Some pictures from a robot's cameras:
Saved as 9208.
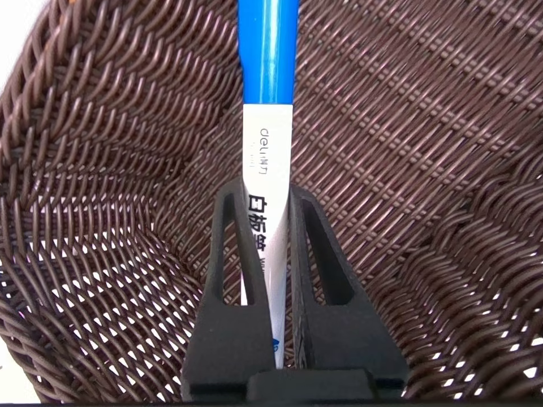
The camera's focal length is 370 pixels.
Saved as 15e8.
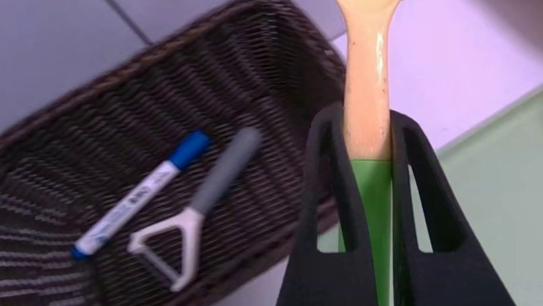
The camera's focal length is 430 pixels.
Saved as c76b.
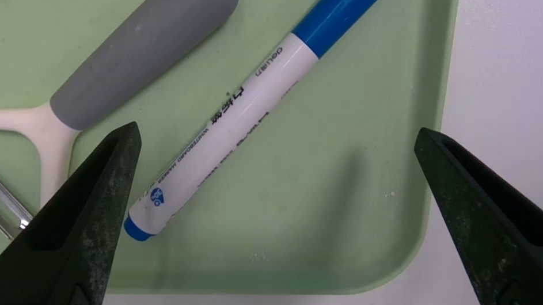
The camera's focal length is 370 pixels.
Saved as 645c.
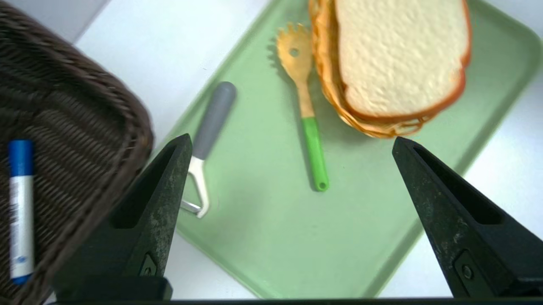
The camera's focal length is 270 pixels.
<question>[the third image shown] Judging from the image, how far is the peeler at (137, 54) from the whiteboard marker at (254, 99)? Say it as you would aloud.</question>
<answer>Five centimetres.</answer>
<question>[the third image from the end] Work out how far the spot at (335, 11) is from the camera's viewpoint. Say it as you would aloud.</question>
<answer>Forty-one centimetres.</answer>
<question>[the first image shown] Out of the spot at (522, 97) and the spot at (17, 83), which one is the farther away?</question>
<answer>The spot at (522, 97).</answer>
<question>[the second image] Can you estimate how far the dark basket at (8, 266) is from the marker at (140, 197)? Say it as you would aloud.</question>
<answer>Ten centimetres.</answer>
